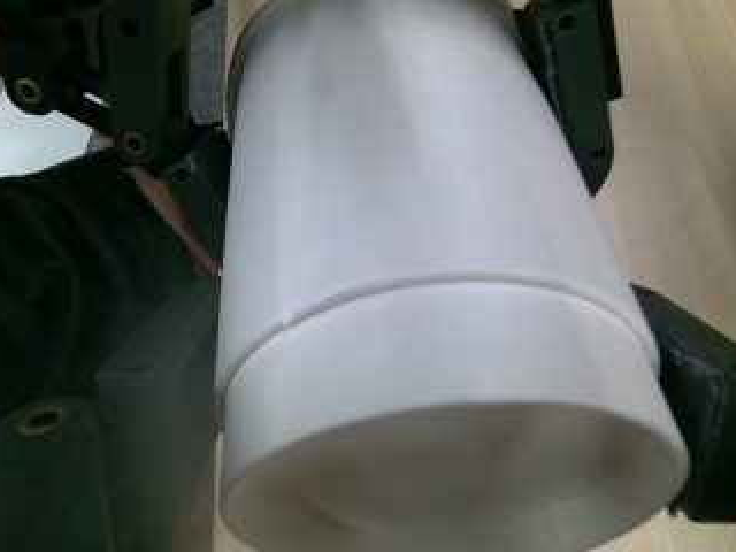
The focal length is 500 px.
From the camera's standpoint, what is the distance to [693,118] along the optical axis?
182 millimetres

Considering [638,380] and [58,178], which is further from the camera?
[58,178]

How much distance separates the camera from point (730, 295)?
0.529 feet

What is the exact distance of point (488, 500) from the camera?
7.3cm

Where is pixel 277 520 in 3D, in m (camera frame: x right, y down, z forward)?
(-0.012, 0.033, 0.067)

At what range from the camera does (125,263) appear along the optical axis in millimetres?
275

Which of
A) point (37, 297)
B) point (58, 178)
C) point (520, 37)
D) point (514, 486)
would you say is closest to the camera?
point (514, 486)

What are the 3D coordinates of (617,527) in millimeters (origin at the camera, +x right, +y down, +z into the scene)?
(36, 37, 73)

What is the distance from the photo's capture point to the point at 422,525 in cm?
7.8

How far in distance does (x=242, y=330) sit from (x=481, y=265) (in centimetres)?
2.9

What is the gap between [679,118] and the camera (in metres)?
0.183

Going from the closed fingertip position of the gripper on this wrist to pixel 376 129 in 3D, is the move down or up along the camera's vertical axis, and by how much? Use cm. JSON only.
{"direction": "up", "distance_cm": 2.6}

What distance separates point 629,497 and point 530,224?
0.134 ft

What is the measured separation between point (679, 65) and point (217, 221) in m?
0.183

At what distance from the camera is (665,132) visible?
0.182m

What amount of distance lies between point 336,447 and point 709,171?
182 mm

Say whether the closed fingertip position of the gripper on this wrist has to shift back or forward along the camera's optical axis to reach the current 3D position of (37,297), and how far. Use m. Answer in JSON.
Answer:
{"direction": "forward", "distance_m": 0.129}

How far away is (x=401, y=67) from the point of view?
0.072 meters

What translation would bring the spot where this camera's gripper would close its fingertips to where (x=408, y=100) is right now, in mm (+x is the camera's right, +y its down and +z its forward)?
(-3, -31, -43)

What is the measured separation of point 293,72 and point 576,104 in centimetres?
5.6

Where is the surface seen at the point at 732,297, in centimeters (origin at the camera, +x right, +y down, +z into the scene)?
(11.8, 0.7, 16.1)

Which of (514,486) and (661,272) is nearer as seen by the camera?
(514,486)

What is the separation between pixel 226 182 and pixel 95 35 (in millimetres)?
37

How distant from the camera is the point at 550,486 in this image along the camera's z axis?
0.231 ft

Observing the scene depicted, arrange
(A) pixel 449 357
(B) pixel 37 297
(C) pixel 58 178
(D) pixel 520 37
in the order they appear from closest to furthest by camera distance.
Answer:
(A) pixel 449 357 < (D) pixel 520 37 < (B) pixel 37 297 < (C) pixel 58 178

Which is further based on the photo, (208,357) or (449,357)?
(208,357)

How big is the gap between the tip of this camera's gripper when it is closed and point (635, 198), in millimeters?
114
